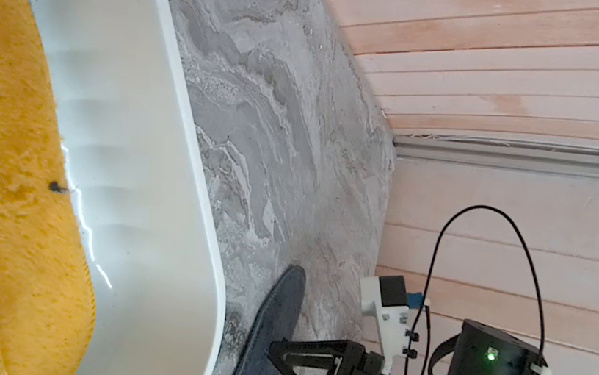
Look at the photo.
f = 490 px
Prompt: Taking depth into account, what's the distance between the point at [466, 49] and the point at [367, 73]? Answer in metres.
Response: It's about 0.146 m.

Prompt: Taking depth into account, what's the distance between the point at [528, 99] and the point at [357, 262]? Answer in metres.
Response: It's about 0.314 m.

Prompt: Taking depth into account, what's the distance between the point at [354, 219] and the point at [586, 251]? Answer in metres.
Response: It's about 0.372 m.

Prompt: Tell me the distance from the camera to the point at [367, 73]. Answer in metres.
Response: I'd estimate 0.700 m.

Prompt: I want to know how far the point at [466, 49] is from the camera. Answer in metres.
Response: Somewhere near 0.600 m.

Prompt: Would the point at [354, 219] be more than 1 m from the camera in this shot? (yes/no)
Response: No.

